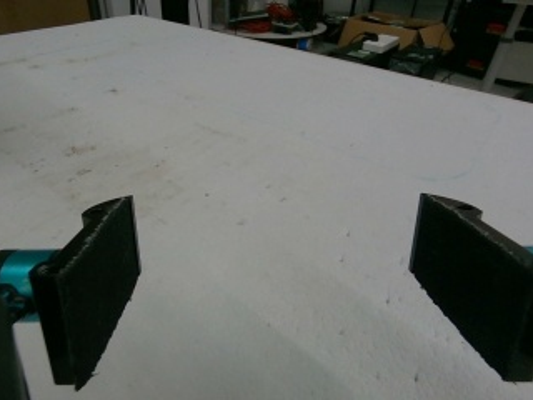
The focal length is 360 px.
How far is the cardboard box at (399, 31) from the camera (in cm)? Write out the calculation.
Actual span: about 62.6 cm
Opposite edges: (344, 28), (449, 34)
Span in the image = sqrt((449 - 344)^2 + (34 - 28)^2) = 105 px
Depth = focal length * actual span / span in the image = 360 * 62.6 / 105 = 214.6 cm
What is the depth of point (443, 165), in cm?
24.4
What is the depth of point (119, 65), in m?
0.407
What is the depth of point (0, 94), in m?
0.335
